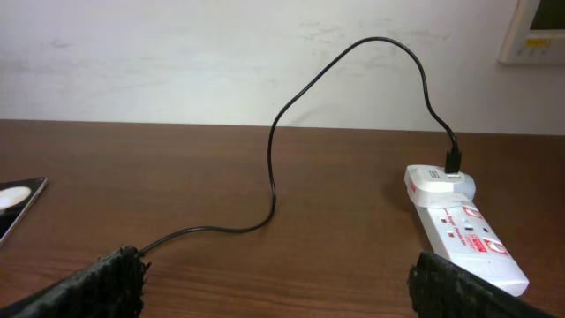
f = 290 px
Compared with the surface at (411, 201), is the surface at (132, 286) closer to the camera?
Yes.
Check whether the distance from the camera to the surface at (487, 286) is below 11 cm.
Yes.
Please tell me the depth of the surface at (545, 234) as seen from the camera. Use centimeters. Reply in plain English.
The picture puts the surface at (545, 234) at a depth of 33.5 cm.
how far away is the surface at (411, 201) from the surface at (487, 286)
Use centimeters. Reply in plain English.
From the surface at (487, 286) to the surface at (411, 201) it is 35.2 cm.
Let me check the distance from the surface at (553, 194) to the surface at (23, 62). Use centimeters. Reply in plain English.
The estimated distance from the surface at (23, 62) to the surface at (553, 194) is 100.6 cm.
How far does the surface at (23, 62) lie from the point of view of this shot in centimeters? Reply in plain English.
Judging by eye, the surface at (23, 62) is 62.1 cm from the camera.
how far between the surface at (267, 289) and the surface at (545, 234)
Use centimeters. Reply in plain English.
Going straight from the surface at (267, 289) to the surface at (545, 234) covers 33.2 cm.
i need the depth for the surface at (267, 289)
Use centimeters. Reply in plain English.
The surface at (267, 289) has a depth from the camera of 28.0 cm.
